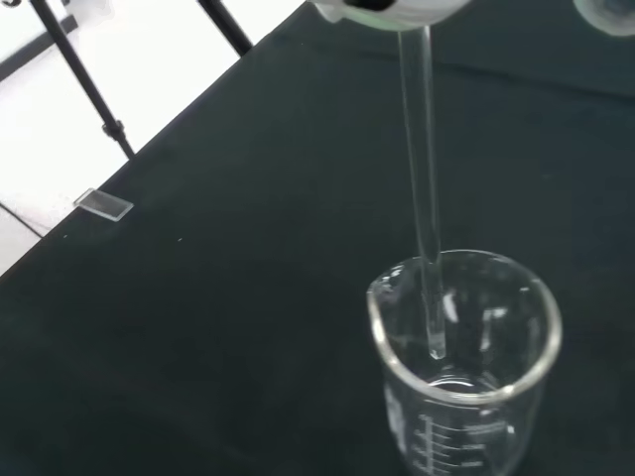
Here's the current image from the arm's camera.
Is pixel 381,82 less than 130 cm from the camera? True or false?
True.
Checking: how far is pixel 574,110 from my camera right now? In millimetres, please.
452
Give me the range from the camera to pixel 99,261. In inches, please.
16.8
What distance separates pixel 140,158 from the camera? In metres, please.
0.498
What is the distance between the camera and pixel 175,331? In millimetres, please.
373
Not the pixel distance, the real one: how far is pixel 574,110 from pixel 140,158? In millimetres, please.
340
